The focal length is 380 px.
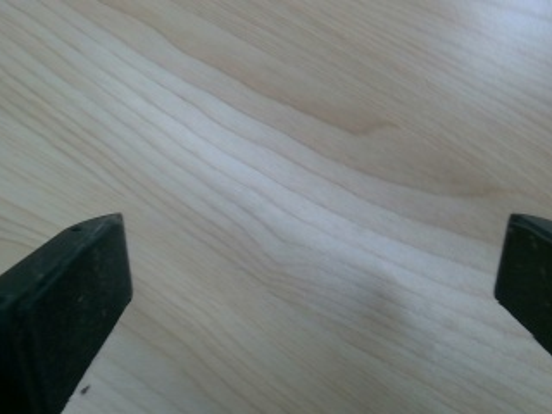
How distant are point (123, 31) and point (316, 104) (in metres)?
0.094

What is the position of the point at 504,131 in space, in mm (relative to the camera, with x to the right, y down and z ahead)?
(96, -31, 155)

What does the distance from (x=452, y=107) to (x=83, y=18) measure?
170 millimetres

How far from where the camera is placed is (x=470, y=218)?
14.4 cm

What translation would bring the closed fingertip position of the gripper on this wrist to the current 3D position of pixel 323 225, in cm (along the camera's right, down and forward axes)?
(0.7, 0.0, 3.1)

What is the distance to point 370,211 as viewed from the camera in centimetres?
14.5

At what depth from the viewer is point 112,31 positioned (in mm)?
170

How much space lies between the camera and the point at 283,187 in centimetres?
14.8

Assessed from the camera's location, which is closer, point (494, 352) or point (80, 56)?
point (494, 352)

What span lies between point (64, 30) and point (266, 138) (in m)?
0.107

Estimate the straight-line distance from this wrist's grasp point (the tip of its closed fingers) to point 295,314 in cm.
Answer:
3.9

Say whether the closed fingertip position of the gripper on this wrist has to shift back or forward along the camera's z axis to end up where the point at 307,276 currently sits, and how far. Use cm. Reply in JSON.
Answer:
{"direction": "forward", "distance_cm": 2.6}

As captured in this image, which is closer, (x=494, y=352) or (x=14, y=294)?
(x=14, y=294)

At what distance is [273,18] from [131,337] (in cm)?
14.7

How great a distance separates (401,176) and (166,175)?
9.3cm

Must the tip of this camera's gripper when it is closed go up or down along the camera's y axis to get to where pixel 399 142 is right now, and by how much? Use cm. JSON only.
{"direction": "up", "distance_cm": 3.3}

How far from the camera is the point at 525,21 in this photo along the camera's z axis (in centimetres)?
17.1

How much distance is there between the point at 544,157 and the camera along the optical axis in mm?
151

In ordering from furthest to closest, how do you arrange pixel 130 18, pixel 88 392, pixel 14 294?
1. pixel 130 18
2. pixel 88 392
3. pixel 14 294

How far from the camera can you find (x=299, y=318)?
0.134m

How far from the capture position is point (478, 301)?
0.135 meters

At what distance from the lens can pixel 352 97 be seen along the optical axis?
0.524 ft

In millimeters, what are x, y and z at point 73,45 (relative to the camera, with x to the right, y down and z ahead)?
(-90, -72, 167)

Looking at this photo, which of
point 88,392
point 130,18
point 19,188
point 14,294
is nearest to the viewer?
point 14,294

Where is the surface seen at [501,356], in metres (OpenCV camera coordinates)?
(0.079, 0.053, 0.130)

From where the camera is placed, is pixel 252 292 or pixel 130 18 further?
pixel 130 18

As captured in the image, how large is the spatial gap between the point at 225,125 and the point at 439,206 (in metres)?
0.092
